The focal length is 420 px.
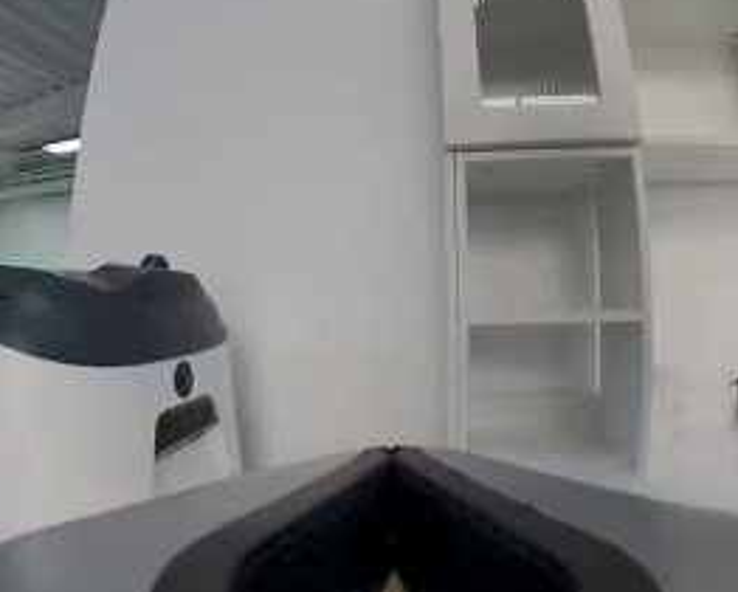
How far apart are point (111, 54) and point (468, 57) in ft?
3.985

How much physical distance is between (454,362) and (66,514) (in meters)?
0.530

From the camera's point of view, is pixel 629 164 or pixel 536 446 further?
pixel 536 446

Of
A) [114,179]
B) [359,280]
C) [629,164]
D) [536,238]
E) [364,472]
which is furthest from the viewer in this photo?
[114,179]

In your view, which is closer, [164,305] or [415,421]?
[164,305]

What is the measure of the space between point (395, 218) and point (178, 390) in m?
0.519

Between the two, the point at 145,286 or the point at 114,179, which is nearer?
the point at 145,286

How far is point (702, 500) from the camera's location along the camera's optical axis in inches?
17.85

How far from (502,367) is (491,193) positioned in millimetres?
352

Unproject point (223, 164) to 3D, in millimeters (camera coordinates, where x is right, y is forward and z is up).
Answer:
(-360, 987, 317)

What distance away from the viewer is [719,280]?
704mm

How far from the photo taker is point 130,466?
488 mm

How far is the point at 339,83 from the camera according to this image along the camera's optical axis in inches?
35.20

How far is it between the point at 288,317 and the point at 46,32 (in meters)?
2.781

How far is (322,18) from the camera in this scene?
909mm

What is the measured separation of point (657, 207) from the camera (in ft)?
2.417

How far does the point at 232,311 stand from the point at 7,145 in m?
4.618

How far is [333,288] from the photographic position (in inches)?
35.58

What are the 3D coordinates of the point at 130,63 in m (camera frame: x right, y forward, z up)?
(-0.747, 1.104, 0.696)

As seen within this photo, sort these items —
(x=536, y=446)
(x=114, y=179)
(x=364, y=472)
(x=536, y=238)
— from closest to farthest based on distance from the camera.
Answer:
(x=364, y=472), (x=536, y=446), (x=536, y=238), (x=114, y=179)

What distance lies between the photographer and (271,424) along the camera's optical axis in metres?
0.958

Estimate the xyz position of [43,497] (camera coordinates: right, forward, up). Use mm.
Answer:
(-367, 404, -236)

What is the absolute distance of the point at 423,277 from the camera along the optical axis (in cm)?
84.4
